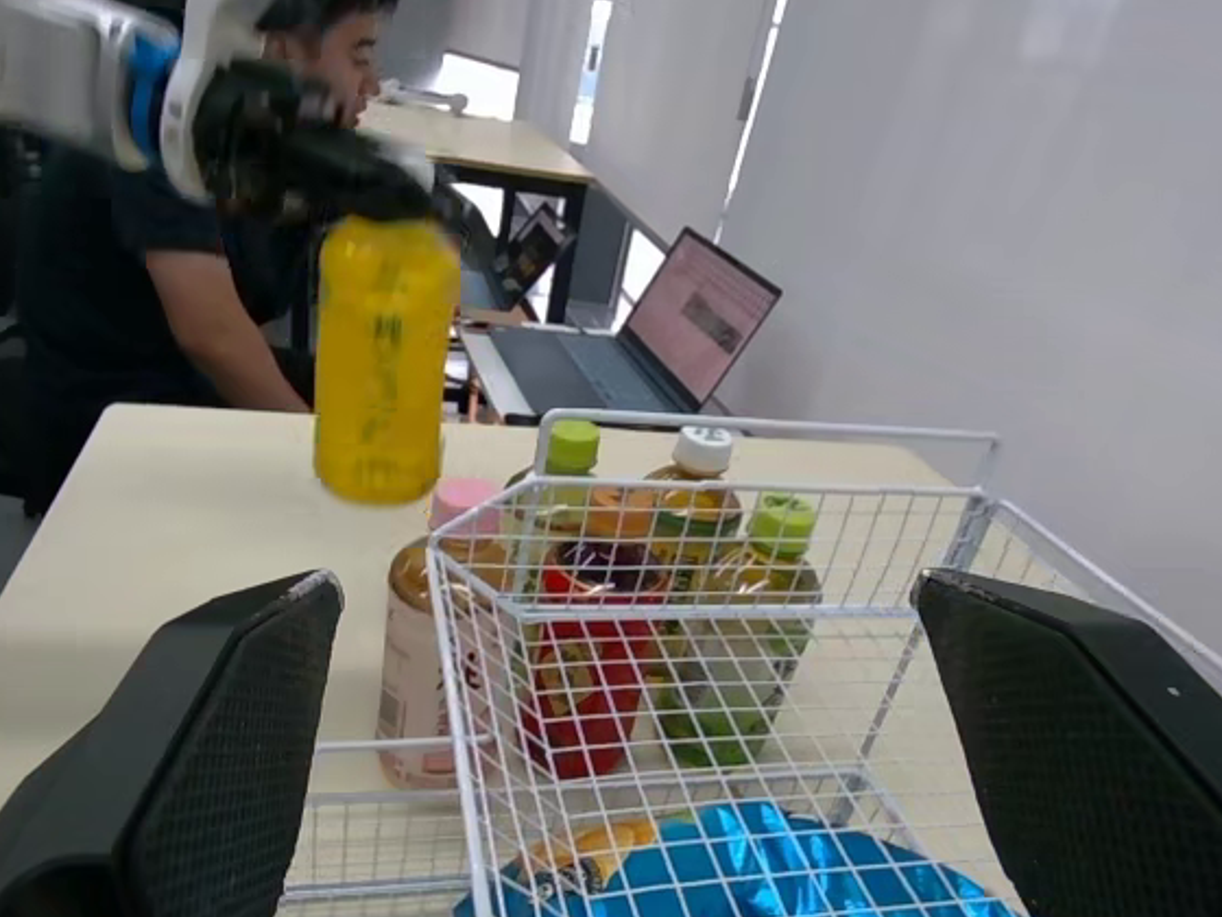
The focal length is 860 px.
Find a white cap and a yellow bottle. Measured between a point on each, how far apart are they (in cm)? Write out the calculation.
White cap: pixel (703, 448), depth ~ 44.3 cm
Yellow bottle: pixel (387, 300), depth ~ 34.2 cm
Gap in the image plane ~ 15.2 cm
Depth gap = 44.3 - 34.2 = 10.1 cm
Total distance = sqrt(gap in the image plane**2 + depth gap**2) = sqrt(15.2**2 + 10.1**2) = 18.2 cm
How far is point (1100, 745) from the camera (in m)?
0.070
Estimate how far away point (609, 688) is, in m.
0.385
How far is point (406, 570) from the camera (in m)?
0.368
